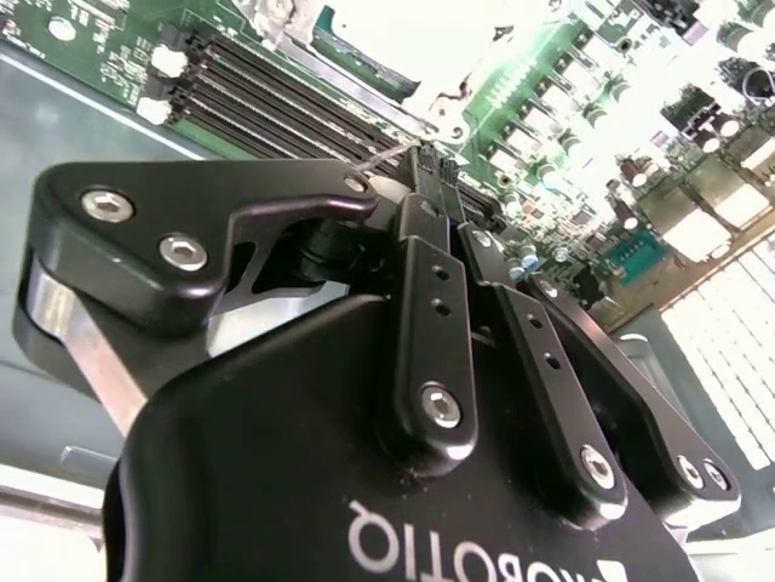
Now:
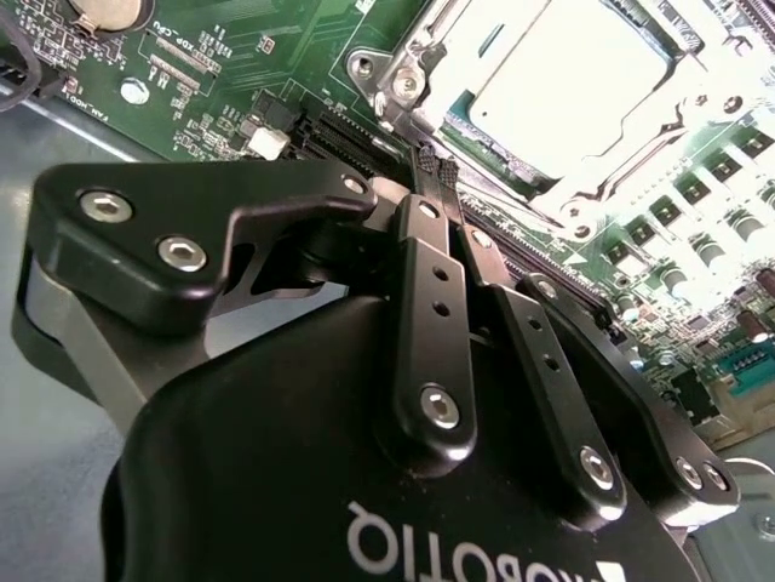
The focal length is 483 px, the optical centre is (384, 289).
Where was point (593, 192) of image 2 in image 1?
[456, 94]
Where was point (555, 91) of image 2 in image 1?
[397, 0]
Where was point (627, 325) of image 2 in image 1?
[519, 224]
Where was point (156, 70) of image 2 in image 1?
[77, 9]
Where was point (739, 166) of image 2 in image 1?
[573, 60]
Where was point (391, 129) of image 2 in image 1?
[274, 47]
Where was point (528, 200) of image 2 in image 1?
[400, 104]
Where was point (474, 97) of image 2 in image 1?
[333, 12]
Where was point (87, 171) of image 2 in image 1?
on the gripper
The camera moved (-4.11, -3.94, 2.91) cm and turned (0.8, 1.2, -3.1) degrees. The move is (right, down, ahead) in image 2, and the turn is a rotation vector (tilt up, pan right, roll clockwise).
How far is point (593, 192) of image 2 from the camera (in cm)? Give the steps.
Match in image 1: (456, 94)
Lens distortion: small
Without the rotation = (456, 94) rotated by (-0.8, -1.2, 3.1) degrees = (455, 106)
Shift in x = 455 - 593 = -138 px
Pixels from centre = 455 - 384 = 71 px
Depth = (focal length * move right - pixels from centre * move ahead) / shift = (483 * (-4.11) - 71 * 2.91) / (-138) = (-1985.13 - 206.61) / (-138) = -2191.74 / (-138) = 15.9 cm
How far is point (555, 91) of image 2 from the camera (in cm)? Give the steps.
Match in image 1: (397, 0)
Lens distortion: small
Without the rotation = (397, 0) rotated by (-0.8, -1.2, 3.1) degrees = (402, 10)
Shift in x = 402 - 555 = -153 px
Pixels from centre = 402 - 384 = 18 px
Depth = (focal length * move right - pixels from centre * move ahead) / shift = (483 * (-4.11) - 18 * 2.91) / (-153) = (-1985.13 - 52.38) / (-153) = -2037.51 / (-153) = 13.3 cm
